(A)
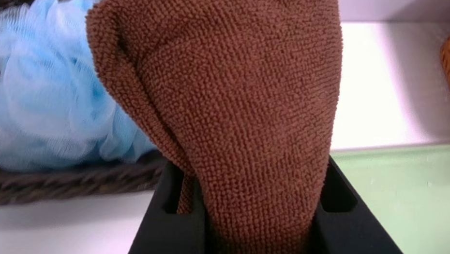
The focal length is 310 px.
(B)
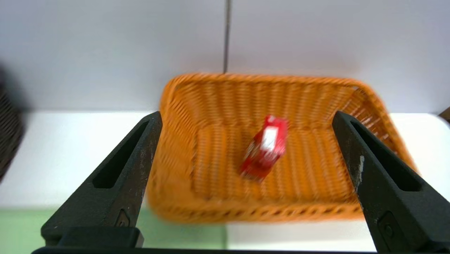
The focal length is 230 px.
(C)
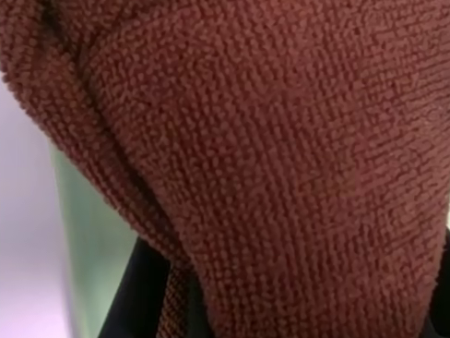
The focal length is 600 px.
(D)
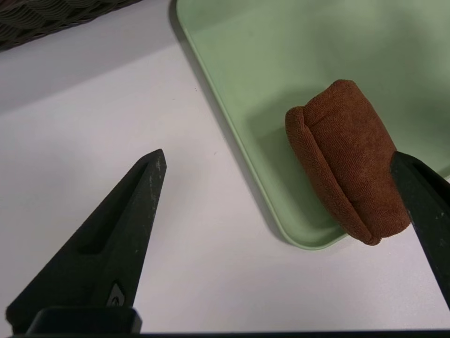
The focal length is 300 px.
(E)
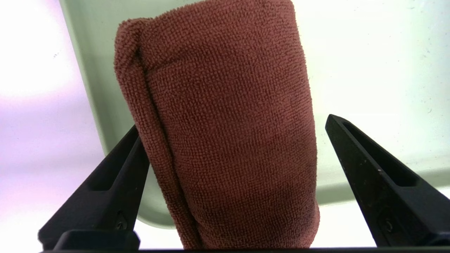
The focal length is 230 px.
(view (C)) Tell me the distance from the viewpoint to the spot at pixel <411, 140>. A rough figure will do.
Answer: roughly 0.08 m
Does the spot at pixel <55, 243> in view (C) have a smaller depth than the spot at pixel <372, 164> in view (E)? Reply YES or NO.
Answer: NO
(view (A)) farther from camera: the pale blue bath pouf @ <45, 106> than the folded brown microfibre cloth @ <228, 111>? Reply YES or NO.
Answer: YES
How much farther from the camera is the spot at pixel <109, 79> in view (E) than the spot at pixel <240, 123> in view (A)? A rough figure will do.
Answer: 0.07 m
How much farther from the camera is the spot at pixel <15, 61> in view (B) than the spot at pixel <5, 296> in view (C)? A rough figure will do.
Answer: 0.09 m
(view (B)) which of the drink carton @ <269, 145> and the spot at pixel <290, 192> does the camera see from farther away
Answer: the spot at pixel <290, 192>
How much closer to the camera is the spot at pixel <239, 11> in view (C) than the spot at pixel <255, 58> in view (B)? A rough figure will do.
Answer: 0.24 m
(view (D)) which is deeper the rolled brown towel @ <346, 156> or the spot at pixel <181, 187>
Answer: the spot at pixel <181, 187>
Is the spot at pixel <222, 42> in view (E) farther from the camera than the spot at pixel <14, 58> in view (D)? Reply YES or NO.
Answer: NO
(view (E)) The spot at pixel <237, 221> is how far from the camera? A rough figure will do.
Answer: roughly 0.09 m
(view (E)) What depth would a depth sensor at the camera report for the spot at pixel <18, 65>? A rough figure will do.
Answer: roughly 0.13 m
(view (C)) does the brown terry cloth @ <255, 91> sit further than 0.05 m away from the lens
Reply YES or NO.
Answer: YES
